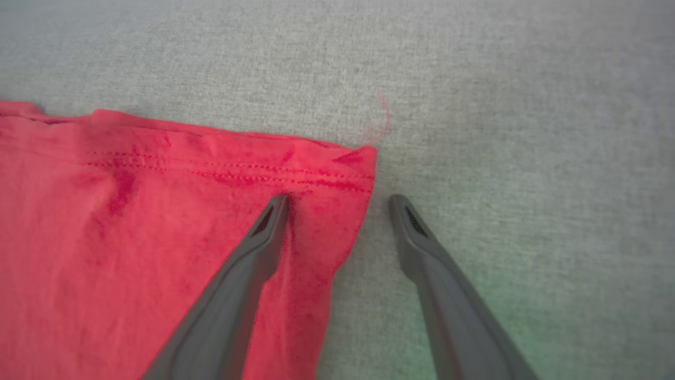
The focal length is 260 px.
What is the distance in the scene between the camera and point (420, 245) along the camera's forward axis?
0.080 meters

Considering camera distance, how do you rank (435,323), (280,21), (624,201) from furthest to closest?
(280,21) → (624,201) → (435,323)

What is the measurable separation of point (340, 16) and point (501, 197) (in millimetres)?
105

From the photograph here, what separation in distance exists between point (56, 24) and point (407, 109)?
23.2cm

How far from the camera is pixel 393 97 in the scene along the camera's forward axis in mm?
109

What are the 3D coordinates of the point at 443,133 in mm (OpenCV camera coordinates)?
(43, -22, 103)

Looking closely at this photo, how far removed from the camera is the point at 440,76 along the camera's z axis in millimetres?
106

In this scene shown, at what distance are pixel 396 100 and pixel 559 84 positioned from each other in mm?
63

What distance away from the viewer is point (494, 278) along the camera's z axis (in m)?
0.093

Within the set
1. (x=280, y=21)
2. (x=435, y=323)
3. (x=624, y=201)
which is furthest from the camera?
(x=280, y=21)

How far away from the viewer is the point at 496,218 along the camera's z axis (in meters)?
0.096

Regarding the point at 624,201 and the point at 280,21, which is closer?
the point at 624,201

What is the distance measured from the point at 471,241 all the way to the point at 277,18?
0.133 meters

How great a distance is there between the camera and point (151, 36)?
0.455 feet

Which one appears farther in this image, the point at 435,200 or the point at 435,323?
the point at 435,200

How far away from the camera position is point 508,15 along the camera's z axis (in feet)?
0.344

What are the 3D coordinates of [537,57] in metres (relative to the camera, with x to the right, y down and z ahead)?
(0.080, -0.052, 0.100)

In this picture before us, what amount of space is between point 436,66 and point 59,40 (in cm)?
22.7

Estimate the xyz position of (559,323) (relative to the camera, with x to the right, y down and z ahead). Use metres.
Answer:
(0.079, 0.048, 0.087)

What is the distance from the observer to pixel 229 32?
12.9 cm

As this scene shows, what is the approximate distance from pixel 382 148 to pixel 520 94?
0.058 m

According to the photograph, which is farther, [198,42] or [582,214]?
[198,42]

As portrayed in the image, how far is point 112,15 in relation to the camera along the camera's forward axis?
5.80 inches
